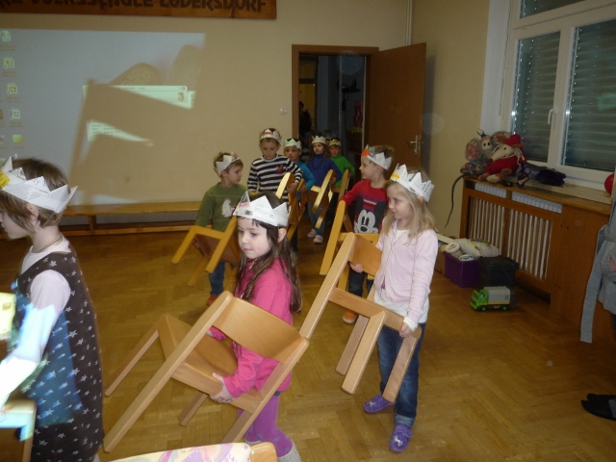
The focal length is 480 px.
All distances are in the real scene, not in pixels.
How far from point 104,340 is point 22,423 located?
6.41ft

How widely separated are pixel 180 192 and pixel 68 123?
4.91 feet

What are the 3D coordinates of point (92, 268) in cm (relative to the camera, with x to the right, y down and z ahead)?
(-200, 35, 449)

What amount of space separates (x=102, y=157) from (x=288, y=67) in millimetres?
2525

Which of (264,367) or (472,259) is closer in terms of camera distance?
(264,367)

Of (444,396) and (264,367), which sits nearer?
(264,367)

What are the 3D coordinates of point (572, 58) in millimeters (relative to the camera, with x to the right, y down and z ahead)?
(2063, -1349, 3762)

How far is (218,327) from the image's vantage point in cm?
119

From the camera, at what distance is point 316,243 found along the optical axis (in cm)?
532

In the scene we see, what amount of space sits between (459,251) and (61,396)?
3439 millimetres

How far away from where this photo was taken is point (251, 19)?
19.0 ft

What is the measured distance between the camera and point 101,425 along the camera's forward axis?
141 cm

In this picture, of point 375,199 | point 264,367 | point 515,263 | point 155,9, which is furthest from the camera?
point 155,9

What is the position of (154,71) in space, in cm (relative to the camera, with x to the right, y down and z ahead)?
(-182, -189, 572)

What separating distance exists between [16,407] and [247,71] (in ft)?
17.4

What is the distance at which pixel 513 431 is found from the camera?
2.17 m

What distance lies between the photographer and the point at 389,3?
19.9ft

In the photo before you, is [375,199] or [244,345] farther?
[375,199]

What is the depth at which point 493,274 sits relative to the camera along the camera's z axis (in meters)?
3.65

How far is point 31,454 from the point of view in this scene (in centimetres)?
129

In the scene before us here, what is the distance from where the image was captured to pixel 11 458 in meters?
2.02

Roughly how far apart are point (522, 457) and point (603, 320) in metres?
1.44

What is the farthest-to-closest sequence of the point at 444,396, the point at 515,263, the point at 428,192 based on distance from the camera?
the point at 515,263
the point at 444,396
the point at 428,192
